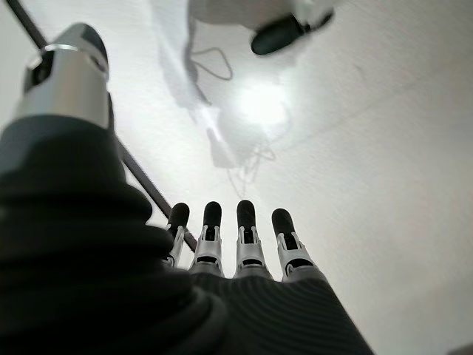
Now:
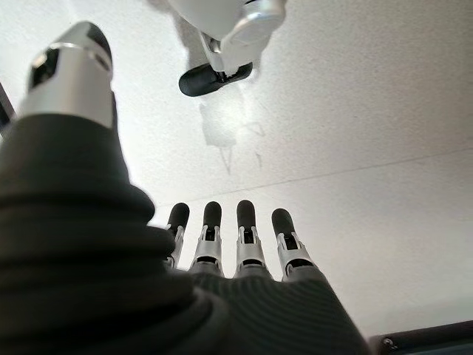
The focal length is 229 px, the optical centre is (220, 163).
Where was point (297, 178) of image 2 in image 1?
[416, 84]
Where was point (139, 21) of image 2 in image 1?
out of view
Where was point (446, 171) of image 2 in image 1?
out of view
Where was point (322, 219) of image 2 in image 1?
[461, 128]
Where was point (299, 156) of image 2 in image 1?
[412, 54]
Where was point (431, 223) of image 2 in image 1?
out of view
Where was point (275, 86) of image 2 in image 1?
out of view
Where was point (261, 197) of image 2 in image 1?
[376, 124]
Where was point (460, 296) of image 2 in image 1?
out of view
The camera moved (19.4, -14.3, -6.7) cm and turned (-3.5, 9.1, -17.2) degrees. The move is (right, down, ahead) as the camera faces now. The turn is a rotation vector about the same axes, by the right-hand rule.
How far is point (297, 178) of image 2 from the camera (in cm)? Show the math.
Match in image 1: (416, 84)
Lens distortion: too large to triangulate
Depth by eye ≈ 72.7 cm
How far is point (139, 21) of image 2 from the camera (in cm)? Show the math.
Match in image 1: out of view, so can't triangulate
Depth by eye ≈ 56.3 cm
